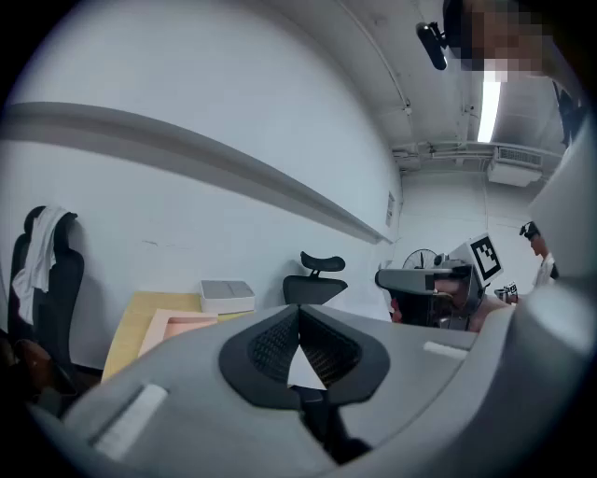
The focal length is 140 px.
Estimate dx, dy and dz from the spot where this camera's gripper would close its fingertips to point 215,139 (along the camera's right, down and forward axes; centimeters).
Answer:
(-39.0, -49.4, 39.4)

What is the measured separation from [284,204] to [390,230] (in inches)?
99.12

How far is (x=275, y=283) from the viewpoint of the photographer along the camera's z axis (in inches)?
41.13

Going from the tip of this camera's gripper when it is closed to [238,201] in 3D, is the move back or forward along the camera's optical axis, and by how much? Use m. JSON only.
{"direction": "forward", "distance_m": 0.676}

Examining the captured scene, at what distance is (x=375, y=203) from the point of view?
182.1 cm

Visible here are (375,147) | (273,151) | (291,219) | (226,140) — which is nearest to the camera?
(226,140)

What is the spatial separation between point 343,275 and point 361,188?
1.10 meters

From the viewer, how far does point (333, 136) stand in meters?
1.07

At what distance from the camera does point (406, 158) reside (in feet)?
8.32

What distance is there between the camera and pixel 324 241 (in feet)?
4.53

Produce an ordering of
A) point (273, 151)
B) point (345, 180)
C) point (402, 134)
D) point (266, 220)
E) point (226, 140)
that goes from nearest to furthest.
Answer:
point (226, 140) < point (273, 151) < point (266, 220) < point (345, 180) < point (402, 134)

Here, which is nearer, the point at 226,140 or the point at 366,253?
the point at 226,140

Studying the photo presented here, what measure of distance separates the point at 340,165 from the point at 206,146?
1.04 m

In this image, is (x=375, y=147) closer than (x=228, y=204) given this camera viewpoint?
No

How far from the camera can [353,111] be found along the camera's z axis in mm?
1289

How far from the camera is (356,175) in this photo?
1390mm

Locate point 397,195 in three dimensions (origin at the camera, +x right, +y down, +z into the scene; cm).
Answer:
(228.6, -96.9, 282.7)

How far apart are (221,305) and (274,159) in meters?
0.81

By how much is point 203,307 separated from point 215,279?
0.23 metres

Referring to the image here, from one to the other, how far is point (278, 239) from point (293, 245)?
0.15 meters

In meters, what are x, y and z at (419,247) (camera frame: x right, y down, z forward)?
(2.747, 0.249, 2.662)

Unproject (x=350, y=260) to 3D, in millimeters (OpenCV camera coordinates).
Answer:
(676, 320, 1807)

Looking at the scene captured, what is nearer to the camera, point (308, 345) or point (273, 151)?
point (308, 345)

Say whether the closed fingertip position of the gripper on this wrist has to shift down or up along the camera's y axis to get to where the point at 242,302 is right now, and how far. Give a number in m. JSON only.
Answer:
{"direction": "down", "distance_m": 0.279}

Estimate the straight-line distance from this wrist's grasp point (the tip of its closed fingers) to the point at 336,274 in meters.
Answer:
1.60

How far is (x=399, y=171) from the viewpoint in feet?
9.93

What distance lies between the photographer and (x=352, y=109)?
1268mm
